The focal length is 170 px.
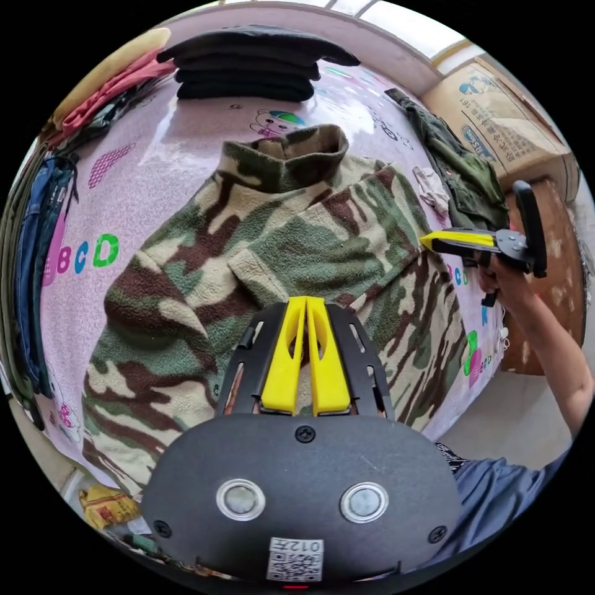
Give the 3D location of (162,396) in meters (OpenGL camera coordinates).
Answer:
(-0.145, -0.101, -0.136)

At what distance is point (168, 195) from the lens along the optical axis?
15.1 centimetres

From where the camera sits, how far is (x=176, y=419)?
0.451 ft

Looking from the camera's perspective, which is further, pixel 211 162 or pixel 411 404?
pixel 411 404

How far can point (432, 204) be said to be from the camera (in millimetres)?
307

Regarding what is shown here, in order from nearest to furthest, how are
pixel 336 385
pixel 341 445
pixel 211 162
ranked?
1. pixel 341 445
2. pixel 336 385
3. pixel 211 162

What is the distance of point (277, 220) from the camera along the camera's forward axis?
0.183 m

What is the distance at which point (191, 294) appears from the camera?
0.140m

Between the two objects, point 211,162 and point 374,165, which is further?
point 374,165

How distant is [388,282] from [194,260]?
24.5 centimetres

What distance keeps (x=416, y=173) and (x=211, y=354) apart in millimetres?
545

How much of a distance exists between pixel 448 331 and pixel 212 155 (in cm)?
51.8

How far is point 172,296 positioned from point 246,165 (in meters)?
0.148

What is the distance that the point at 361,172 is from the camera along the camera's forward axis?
234 millimetres

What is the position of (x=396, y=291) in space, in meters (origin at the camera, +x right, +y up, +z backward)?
(0.146, 0.016, -0.237)

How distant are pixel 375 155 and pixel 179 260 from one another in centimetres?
39.7

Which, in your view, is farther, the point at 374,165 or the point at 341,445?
the point at 374,165

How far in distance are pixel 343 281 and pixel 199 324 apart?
6.18 inches

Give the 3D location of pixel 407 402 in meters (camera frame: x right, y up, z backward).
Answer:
(0.188, -0.172, -0.236)

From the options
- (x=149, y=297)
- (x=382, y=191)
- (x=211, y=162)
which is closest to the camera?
(x=149, y=297)

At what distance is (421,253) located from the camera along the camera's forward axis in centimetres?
25.8

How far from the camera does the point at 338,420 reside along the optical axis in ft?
0.165

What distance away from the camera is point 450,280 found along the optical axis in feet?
0.894
